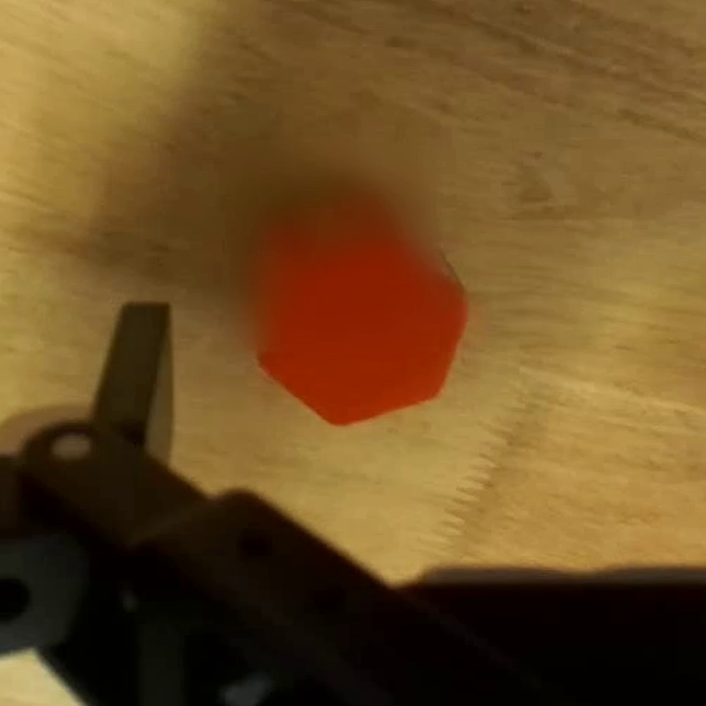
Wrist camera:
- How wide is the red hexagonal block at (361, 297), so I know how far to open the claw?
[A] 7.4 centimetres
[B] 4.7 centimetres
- [B]
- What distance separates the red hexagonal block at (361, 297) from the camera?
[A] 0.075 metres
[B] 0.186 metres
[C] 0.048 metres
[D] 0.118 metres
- [B]
